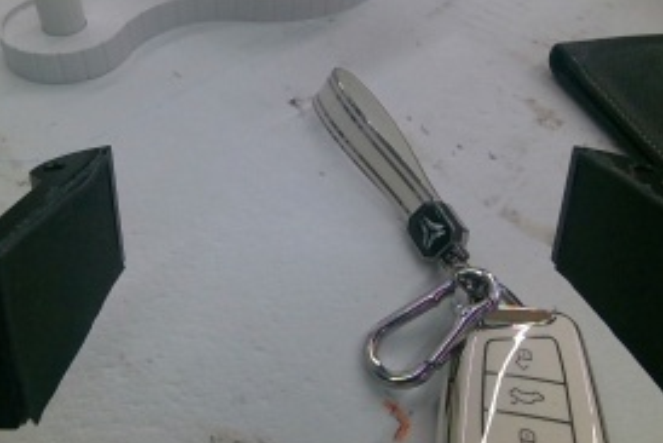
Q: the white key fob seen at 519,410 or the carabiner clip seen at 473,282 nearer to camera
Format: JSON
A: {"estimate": "white key fob"}
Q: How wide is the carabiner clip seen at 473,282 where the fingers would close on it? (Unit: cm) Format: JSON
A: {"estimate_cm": 1.9}
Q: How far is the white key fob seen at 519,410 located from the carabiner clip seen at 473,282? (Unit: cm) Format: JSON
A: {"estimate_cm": 3.8}
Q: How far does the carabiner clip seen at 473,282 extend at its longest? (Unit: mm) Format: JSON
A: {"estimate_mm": 46}
